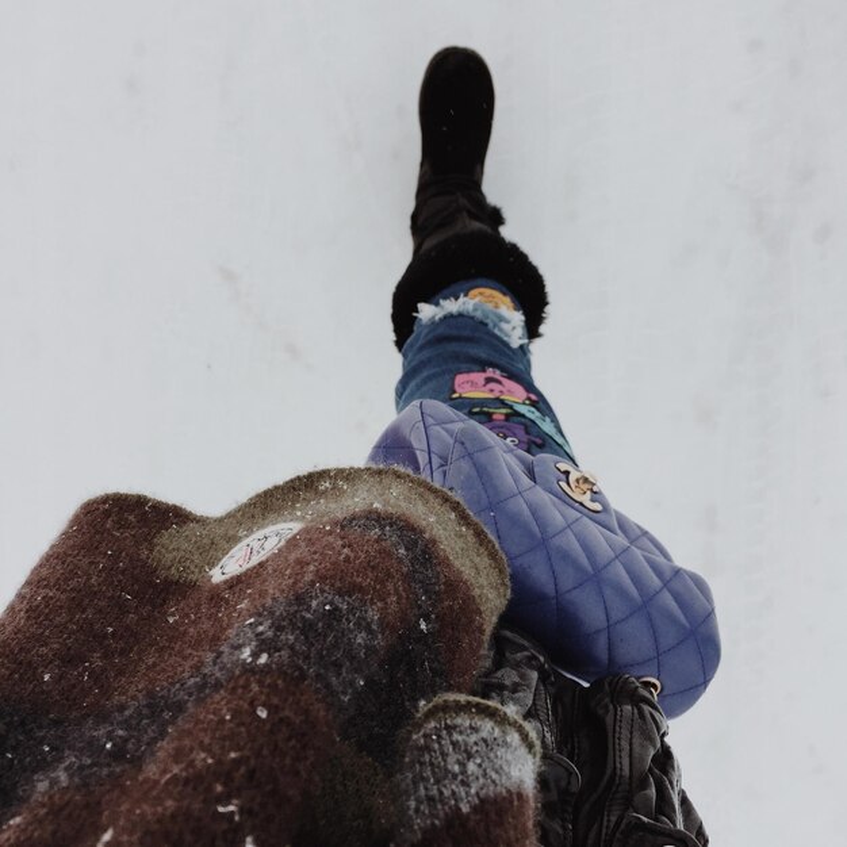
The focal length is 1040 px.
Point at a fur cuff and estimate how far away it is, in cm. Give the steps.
Position in the image: (468, 267)
Edges: (397, 286), (537, 269)
Size in the image = sqrt((537 - 397)^2 + (286 - 269)^2) = 141 px
True size: about 14.7 cm
Depth = focal length * true size / size in the image = 1040 * 14.7 / 141 = 108.4 cm
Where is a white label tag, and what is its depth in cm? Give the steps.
Position in the image: (253, 550)
Edges: (211, 577), (302, 524)
Size in the image = sqrt((302 - 211)^2 + (577 - 524)^2) = 105 px
True size: about 5.7 cm
Depth = focal length * true size / size in the image = 1040 * 5.7 / 105 = 56.5 cm
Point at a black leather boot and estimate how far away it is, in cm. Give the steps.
Position in the image: (459, 196)
Edges: (448, 48), (529, 337)
Size in the image = sqrt((529 - 448)^2 + (337 - 48)^2) = 300 px
True size: about 34.1 cm
Depth = focal length * true size / size in the image = 1040 * 34.1 / 300 = 118.2 cm
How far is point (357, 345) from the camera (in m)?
1.22
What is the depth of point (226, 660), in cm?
49.4
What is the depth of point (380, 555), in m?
0.52
